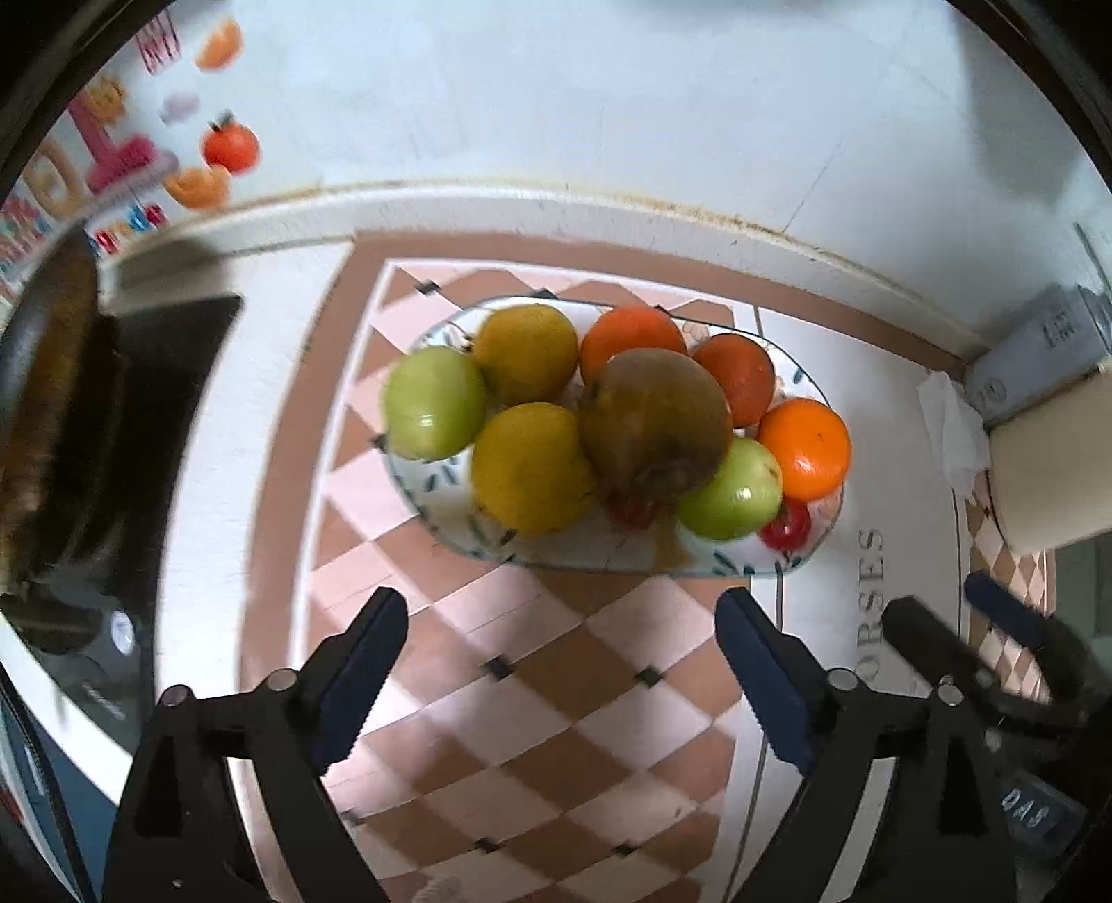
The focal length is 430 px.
If a sideways scanning beam hits the brownish pear-like fruit at (654,415) after the green fruit at (434,399), is it travelling toward the right or left?
right
Working left-to-right across the frame, which of the green fruit at (434,399) and the brownish pear-like fruit at (654,415) gets handled last, the green fruit at (434,399) or the brownish pear-like fruit at (654,415)?
the brownish pear-like fruit
